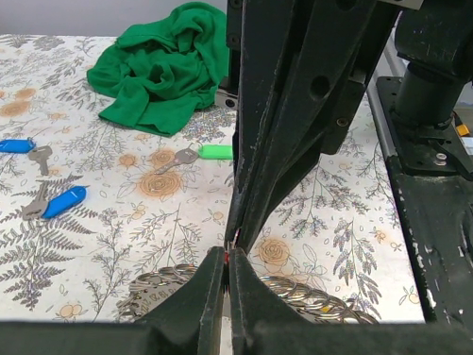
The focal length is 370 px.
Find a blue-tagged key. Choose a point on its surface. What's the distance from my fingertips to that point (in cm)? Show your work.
Where the fingertips would meet: pixel (225, 253), depth: about 14.9 cm
Blue-tagged key: pixel (74, 195), depth: about 35.8 cm
Ahead = object depth - fingertip depth = 35.8 - 14.9 = 20.9 cm
Right of the fingertips: about -15.3 cm
Down from the fingertips: about -3.0 cm
Distance = sqrt(ahead^2 + right^2 + down^2) = sqrt(20.9^2 + (-15.3)^2 + (-3.0)^2) = 26.1 cm
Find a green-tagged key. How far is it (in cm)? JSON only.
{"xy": [208, 151], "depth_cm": 40.5}
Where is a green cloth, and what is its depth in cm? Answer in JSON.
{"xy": [163, 70], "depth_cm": 46.5}
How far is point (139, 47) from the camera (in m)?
0.504
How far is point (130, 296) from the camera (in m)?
0.284
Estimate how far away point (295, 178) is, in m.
0.198
